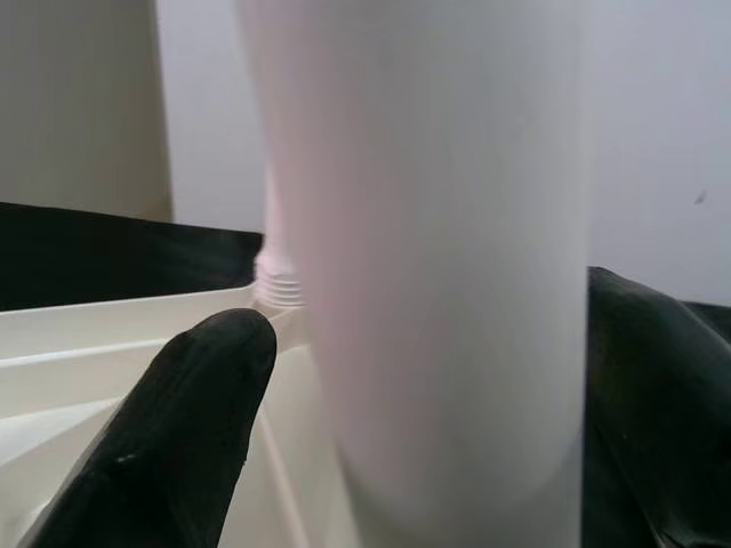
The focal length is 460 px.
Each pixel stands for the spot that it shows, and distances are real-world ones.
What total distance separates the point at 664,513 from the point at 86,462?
0.081 m

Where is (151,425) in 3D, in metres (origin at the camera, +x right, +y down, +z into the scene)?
(-0.028, 0.021, 0.060)

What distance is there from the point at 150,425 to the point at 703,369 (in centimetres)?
7.4

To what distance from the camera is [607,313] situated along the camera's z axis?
0.076 m

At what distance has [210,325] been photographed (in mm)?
87

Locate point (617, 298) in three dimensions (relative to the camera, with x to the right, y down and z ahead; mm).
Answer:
(42, 5, 76)

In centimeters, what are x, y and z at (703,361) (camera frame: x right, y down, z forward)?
(4.6, 1.3, 6.3)

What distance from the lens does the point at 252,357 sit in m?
0.081

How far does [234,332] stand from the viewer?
83 millimetres

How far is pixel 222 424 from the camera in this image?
6.9 centimetres

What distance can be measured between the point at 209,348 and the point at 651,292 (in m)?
0.076

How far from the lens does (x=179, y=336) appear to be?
0.278 ft

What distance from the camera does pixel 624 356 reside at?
0.072 meters

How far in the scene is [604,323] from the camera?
7.6cm

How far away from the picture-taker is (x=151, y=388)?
6.8 cm
